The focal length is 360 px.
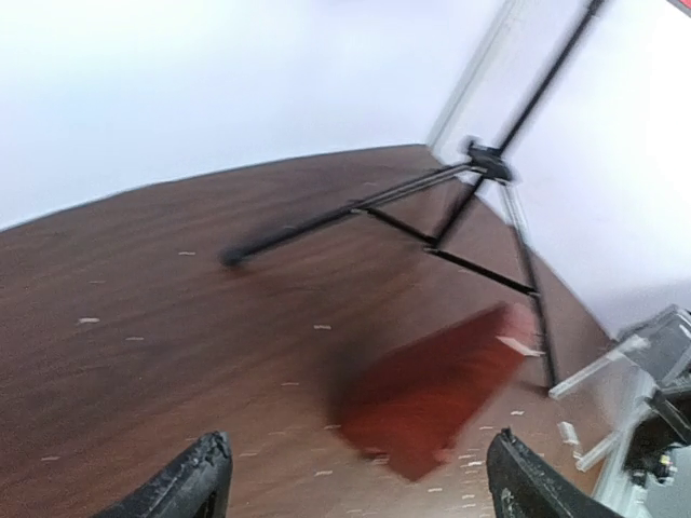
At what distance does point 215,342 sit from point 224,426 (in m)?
0.09

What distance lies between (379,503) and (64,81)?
1.747 feet

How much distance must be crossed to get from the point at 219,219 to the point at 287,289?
0.13m

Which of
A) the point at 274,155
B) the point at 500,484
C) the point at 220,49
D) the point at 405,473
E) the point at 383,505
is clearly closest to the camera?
the point at 500,484

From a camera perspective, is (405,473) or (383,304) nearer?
(405,473)

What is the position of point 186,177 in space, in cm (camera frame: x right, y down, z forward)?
(-24.3, -13.2, 47.0)

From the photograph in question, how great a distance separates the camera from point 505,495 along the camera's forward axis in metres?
0.08

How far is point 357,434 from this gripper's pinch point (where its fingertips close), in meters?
0.23

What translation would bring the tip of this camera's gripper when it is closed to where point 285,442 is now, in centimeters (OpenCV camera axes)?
(-6.5, 10.5, 20.7)

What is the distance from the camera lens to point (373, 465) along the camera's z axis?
314 millimetres

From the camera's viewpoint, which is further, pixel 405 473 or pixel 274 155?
pixel 274 155

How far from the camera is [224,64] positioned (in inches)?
15.23

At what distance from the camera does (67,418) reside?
0.755ft

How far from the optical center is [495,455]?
0.09 m

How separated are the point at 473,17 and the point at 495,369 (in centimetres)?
69.7

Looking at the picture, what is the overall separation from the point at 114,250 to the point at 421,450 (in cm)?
38.2

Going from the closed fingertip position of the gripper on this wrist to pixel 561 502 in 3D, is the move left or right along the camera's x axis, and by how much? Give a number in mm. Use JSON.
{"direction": "right", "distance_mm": 40}

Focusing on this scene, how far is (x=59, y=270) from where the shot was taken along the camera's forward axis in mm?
308

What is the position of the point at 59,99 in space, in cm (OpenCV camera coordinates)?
(-32.0, -18.4, 27.3)

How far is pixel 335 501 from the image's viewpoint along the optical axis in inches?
10.99

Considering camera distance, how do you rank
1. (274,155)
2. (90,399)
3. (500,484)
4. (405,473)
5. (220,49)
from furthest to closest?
1. (274,155)
2. (220,49)
3. (405,473)
4. (90,399)
5. (500,484)

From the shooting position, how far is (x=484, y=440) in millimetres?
371

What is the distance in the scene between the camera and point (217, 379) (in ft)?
1.03

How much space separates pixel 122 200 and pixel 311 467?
0.39 m

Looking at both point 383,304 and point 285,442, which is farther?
point 383,304

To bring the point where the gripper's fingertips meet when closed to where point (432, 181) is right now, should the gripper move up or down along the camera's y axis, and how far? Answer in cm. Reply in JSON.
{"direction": "up", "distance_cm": 15.2}

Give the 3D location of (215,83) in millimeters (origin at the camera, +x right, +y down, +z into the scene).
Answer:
(-180, -239, 401)
